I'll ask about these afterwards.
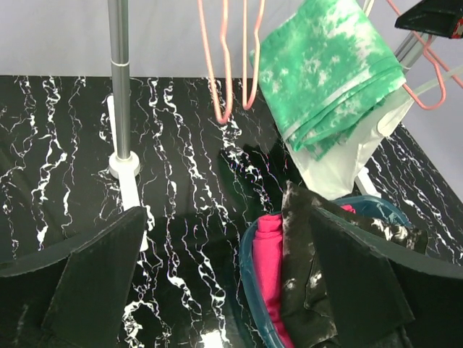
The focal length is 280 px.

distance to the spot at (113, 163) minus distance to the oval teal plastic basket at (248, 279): 0.098 m.
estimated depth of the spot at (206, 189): 0.596 m.
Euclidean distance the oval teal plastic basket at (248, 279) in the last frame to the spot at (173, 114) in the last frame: 0.430 m.
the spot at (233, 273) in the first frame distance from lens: 0.513 m.
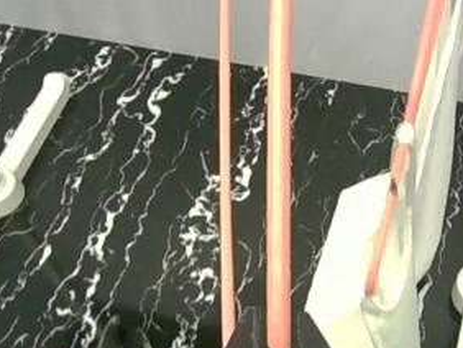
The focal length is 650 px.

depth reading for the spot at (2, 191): 0.751 m.
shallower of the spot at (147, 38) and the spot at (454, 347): The spot at (454, 347).
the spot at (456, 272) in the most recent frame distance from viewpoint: 0.647 m.
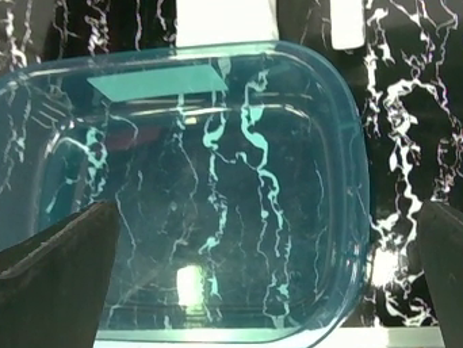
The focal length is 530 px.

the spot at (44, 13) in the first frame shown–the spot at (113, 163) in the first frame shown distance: 0.327 m.
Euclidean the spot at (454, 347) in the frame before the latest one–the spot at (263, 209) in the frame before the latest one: 0.256 m.
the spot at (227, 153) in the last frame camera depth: 0.514 m.
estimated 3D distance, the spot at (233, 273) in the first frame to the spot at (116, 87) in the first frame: 0.363 m.
